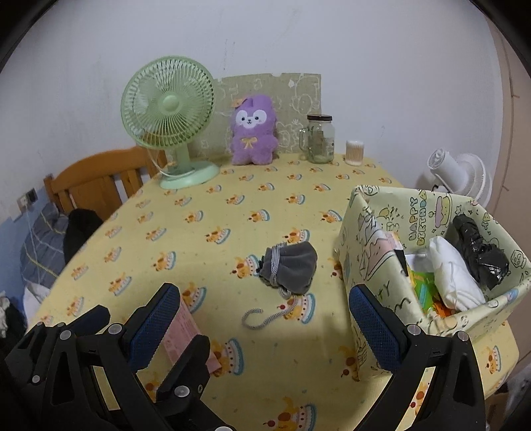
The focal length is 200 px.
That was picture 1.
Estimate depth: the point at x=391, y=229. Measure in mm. The camera is 196 mm from the point at x=391, y=229.
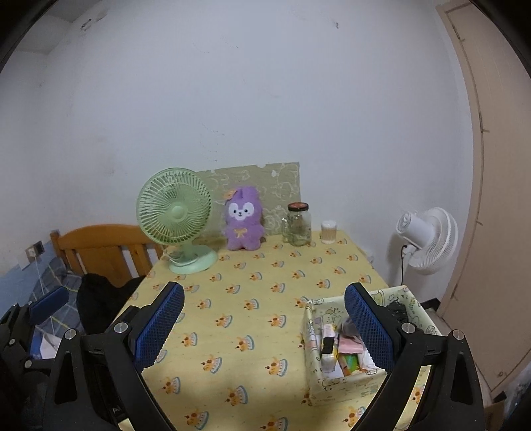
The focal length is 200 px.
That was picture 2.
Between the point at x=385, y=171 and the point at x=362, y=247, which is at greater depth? My answer is the point at x=362, y=247.
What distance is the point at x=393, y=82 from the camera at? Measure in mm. 574 mm or so.
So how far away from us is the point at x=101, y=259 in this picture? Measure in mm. Roughly 827 mm from the viewpoint.
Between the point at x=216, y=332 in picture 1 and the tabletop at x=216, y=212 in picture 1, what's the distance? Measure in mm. It's about 231 mm.
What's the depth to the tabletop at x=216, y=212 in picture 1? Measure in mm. Roughly 360 mm.
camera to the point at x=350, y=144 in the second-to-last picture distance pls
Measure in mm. Approximately 516 mm.
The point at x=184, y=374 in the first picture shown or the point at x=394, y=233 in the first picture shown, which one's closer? The nearer one is the point at x=184, y=374 in the first picture shown.
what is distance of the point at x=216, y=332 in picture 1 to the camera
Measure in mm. I'd estimate 172 mm.
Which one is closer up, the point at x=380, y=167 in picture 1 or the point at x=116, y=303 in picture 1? Pretty sure it's the point at x=116, y=303 in picture 1.
